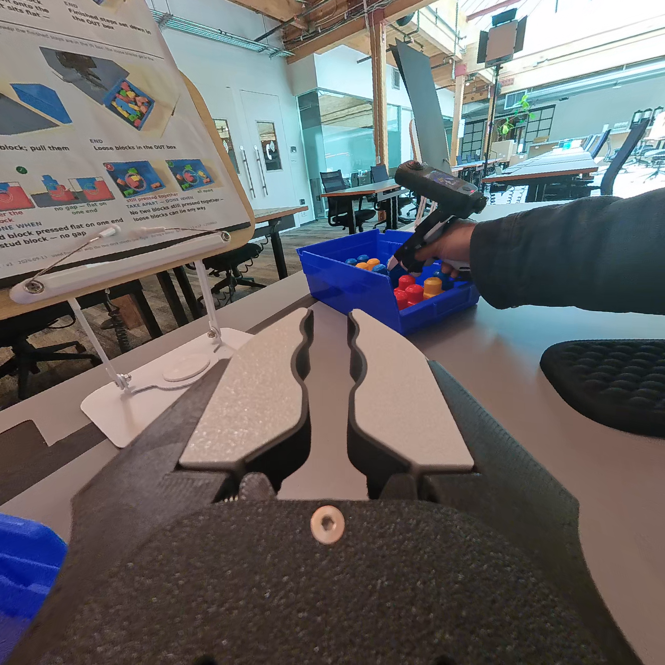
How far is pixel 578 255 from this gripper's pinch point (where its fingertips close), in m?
0.299

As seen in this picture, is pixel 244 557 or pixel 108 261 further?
pixel 108 261

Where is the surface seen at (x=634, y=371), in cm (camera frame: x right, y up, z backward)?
(28.9, -3.7, -26.7)

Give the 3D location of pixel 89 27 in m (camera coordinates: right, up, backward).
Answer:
(-0.256, 0.320, -0.293)

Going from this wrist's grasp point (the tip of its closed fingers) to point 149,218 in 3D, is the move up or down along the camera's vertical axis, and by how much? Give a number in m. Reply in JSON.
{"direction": "up", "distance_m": 0.120}

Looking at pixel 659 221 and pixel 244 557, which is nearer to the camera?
pixel 244 557

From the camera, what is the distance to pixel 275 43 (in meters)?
4.987

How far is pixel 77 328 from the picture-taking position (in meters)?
2.565

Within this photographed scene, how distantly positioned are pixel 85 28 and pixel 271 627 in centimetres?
50.3

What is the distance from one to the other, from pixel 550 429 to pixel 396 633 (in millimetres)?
281

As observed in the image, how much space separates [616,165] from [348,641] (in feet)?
10.368

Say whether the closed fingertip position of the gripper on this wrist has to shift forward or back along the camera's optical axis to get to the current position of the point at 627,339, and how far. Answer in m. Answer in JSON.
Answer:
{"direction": "forward", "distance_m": 0.198}

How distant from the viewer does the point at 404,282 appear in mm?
453

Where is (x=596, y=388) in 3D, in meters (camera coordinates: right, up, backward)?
(0.242, -0.052, -0.255)

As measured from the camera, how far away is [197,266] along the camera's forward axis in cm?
38.8

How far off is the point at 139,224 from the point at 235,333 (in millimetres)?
218

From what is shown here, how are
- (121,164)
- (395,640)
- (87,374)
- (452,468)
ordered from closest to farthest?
(395,640)
(452,468)
(121,164)
(87,374)

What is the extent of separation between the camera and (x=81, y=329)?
8.265ft

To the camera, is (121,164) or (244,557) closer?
(244,557)

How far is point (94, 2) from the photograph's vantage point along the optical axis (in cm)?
30.0

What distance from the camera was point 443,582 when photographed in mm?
43

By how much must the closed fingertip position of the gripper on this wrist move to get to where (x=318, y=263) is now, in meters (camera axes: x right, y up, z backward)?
(-0.025, 0.115, -0.355)

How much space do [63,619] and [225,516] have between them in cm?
2.4

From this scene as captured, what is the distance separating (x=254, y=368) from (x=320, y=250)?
1.731 feet

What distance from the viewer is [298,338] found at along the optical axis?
4.05 inches

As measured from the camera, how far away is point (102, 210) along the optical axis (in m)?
0.285

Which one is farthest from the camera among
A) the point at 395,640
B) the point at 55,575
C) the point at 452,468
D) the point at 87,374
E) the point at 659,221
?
the point at 87,374
